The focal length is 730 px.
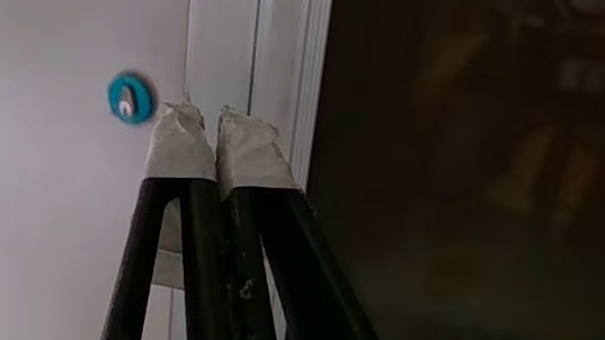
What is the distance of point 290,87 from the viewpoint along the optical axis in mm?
358

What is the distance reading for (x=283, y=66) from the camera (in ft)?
1.159

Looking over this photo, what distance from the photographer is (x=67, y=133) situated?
70.3 cm

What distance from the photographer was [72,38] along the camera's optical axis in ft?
2.163

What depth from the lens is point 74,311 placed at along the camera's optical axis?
79.1 cm

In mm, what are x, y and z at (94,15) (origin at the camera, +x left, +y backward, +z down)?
(188, -642, -142)

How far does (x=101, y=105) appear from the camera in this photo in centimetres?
67.7

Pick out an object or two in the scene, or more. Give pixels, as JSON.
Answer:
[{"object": "door", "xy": [552, 90]}]

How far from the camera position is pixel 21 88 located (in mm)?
703

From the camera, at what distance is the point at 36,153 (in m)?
0.727

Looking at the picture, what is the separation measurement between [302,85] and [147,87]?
327 mm

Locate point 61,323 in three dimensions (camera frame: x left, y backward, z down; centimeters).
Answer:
(27.5, -80.8, 17.7)

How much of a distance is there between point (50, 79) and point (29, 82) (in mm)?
28
